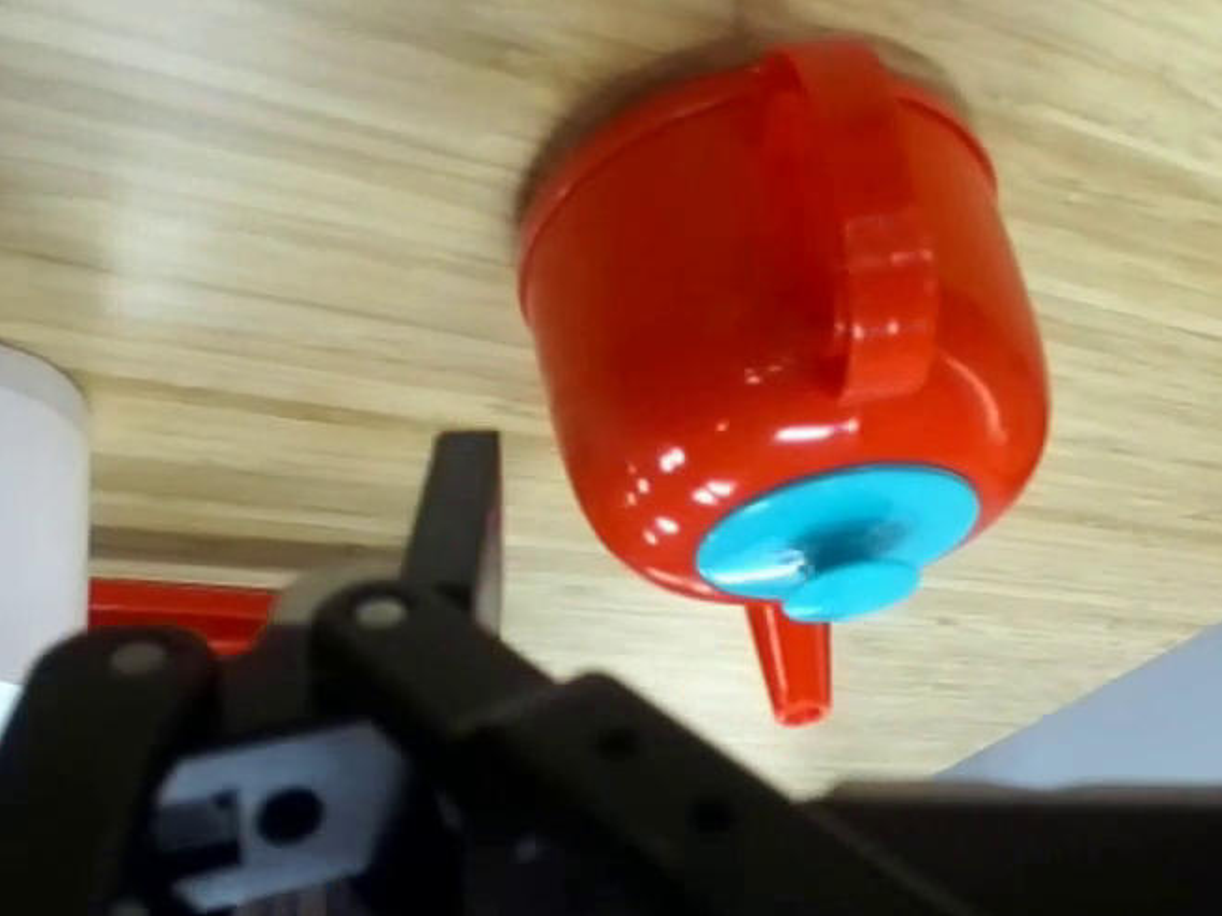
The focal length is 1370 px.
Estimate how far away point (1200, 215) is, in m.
0.355
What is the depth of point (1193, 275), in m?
0.377
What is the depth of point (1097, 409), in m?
0.435
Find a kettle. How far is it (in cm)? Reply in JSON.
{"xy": [784, 314], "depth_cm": 24.7}
